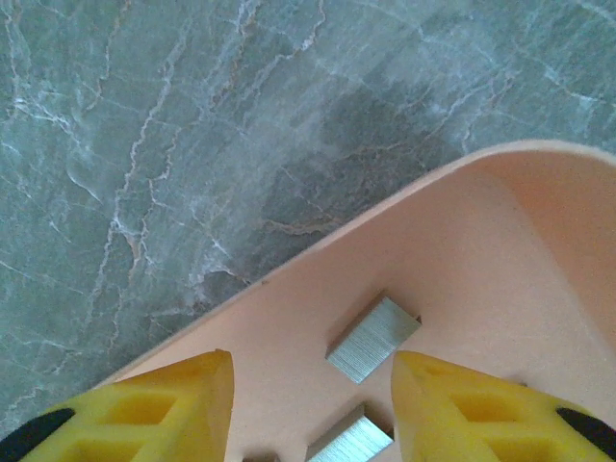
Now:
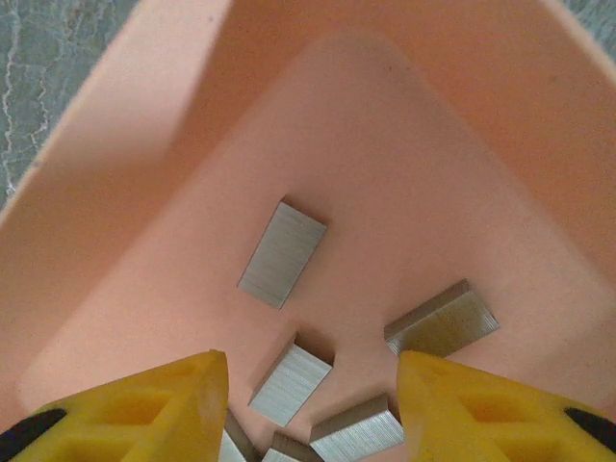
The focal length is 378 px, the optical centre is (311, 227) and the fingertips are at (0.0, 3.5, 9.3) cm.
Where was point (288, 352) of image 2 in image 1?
[356, 420]
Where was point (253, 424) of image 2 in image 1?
out of view
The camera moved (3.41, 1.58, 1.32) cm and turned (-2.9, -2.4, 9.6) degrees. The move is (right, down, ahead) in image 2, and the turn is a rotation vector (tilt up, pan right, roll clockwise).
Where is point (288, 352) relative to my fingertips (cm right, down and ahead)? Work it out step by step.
Match in image 1: (356, 420)
Lens distortion: small
Without the rotation = (356, 420) rotated by (2.9, 2.4, -9.6) degrees = (400, 387)
Parallax in x = 400 − 288 = 112 px
Pixels from centre = 400 − 311 = 89 px
Depth = (focal length × move right − pixels from centre × move ahead) ÷ parallax = (378 × 3.41 − 89 × 1.32) ÷ 112 = (1288.98 − 117.48) ÷ 112 = 1171.5 ÷ 112 = 10.5 cm
Right of the camera = (x − centre x) × depth ÷ focal length = (288 − 311) × 10.5 ÷ 378 = -0.6 cm
Down from the camera = (y − centre y) × depth ÷ focal length = (352 − 227) × 10.5 ÷ 378 = 3.5 cm
From the fingertips = (right, down, depth) − fingertips = (-0.6, 3.5, 10.5) − (0.0, 3.5, 9.3) = (-0.6, 0.0, 1.2) cm
Between the fingers? maybe
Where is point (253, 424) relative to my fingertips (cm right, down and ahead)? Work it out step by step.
Match in image 1: out of view, so can't triangulate
Depth by eye ≈ 11.9 cm
Right of the camera = (x − centre x) × depth ÷ focal length = (253 − 311) × 11.9 ÷ 378 = -1.8 cm
Down from the camera = (y − centre y) × depth ÷ focal length = (424 − 227) × 11.9 ÷ 378 = 6.2 cm
From the fingertips = (right, down, depth) − fingertips = (-1.8, 6.2, 11.9) − (0.0, 3.5, 9.3) = (-1.8, 2.7, 2.6) cm
Between the fingers? no
